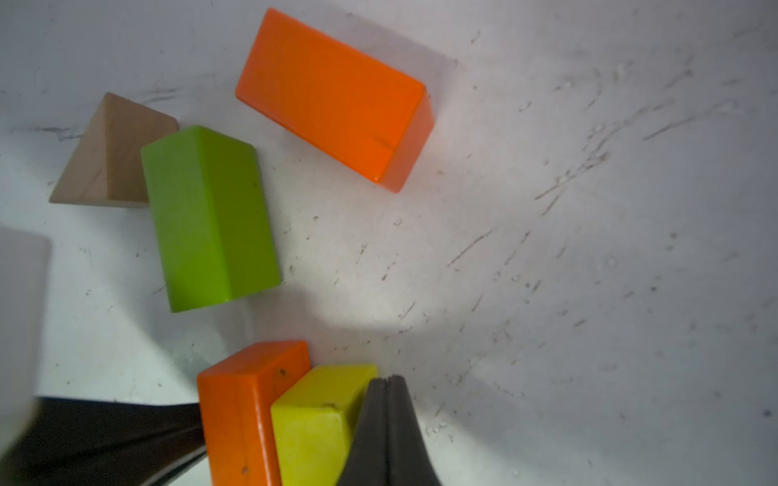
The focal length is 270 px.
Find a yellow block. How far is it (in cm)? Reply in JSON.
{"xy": [314, 412], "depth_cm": 8.6}
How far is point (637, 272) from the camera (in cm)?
8.9
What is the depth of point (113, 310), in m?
0.154
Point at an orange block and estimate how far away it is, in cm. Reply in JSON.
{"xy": [347, 102], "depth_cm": 8.3}
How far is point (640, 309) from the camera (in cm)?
8.9
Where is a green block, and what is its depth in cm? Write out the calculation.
Pixel: (206, 199)
Opposite edges: (191, 126), (227, 300)
Size in the image = √((227 - 191)² + (300 - 126)²) = 178 px
True size ≈ 5.9 cm
Distance = focal length × true size / size in the image = 270 × 5.9 / 178 = 8.9 cm
